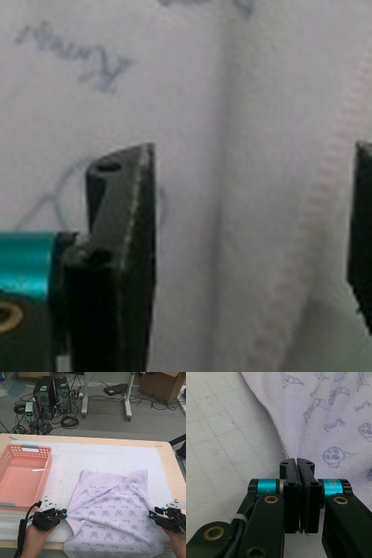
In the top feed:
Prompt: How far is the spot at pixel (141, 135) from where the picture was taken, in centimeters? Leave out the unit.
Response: 12.9

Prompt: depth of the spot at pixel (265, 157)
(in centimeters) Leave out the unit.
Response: 11.2

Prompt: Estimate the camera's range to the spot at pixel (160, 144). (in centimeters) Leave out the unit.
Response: 12.6

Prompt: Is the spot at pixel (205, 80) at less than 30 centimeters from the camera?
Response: Yep.

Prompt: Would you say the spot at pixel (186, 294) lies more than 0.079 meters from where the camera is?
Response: Yep.

